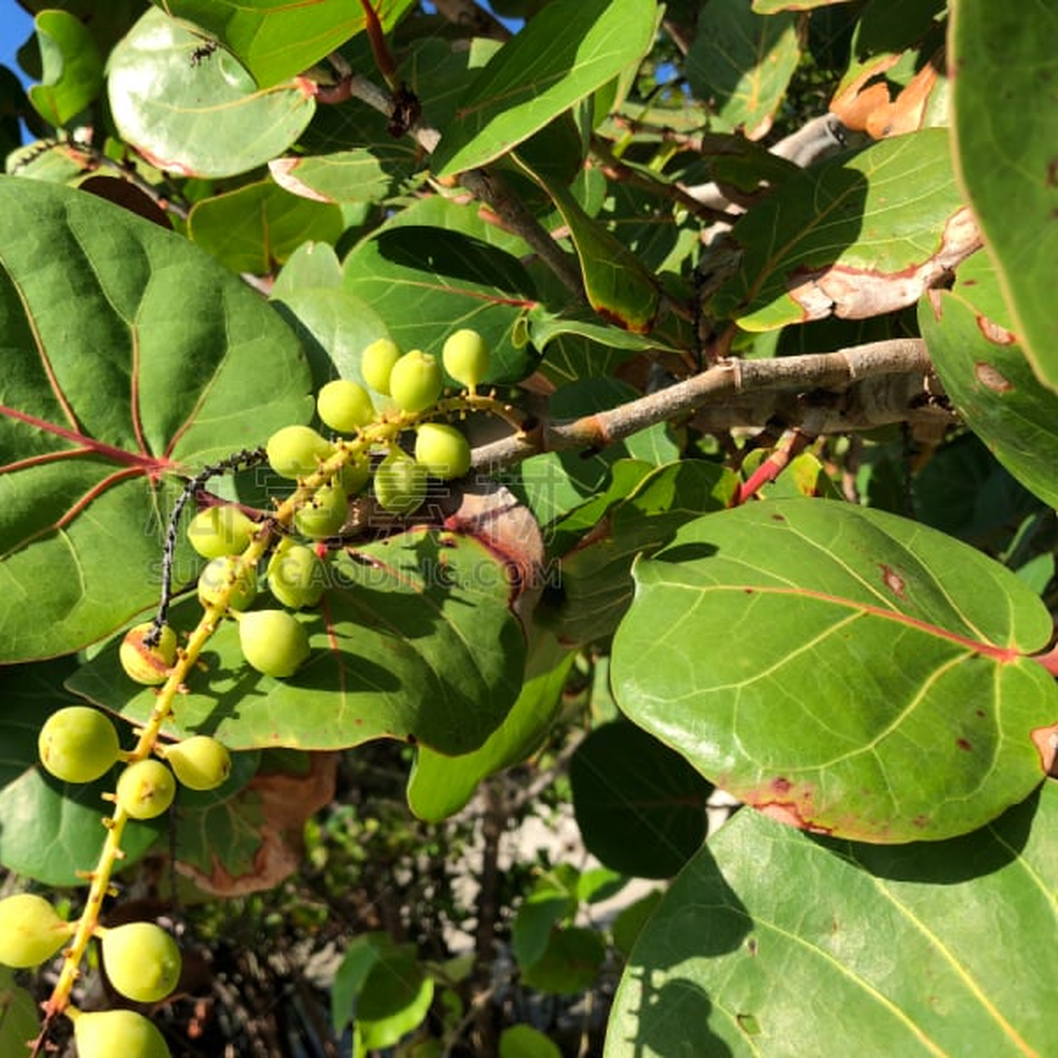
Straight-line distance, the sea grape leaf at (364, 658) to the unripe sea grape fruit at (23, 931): 0.089 m.
